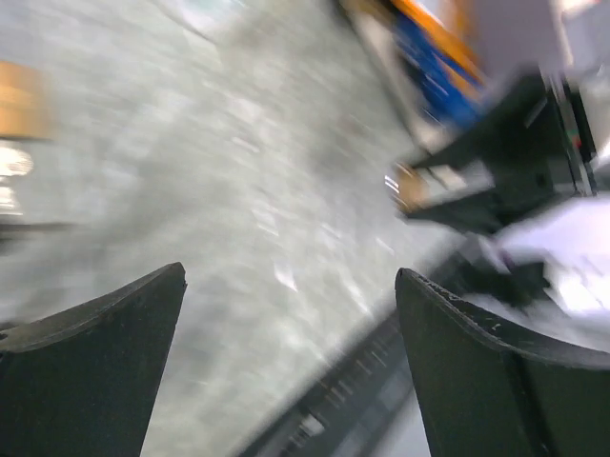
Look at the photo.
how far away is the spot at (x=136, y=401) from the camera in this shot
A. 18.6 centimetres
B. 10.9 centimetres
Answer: B
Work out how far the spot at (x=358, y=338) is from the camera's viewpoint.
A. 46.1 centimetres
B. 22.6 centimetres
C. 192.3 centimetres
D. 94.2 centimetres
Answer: A
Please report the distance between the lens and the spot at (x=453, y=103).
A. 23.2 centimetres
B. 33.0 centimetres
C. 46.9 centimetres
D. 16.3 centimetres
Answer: C
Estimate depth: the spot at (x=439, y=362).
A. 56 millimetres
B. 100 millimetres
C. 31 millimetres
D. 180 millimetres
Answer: B
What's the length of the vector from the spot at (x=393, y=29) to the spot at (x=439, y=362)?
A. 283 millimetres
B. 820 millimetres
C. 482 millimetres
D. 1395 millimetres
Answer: C
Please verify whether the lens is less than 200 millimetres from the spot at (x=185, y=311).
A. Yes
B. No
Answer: B
